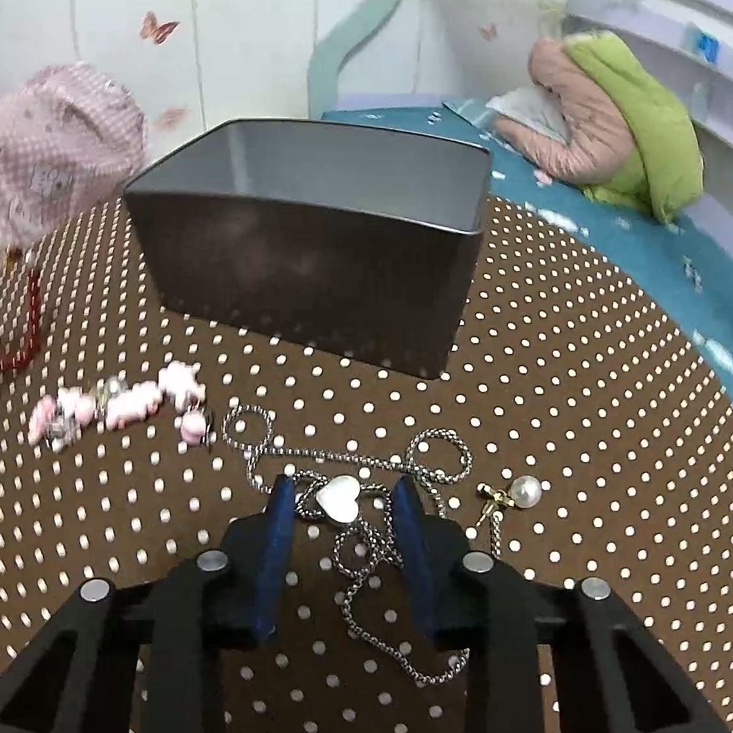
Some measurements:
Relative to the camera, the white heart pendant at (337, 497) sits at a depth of 12.1 cm.
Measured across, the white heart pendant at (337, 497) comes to 1.4 cm.
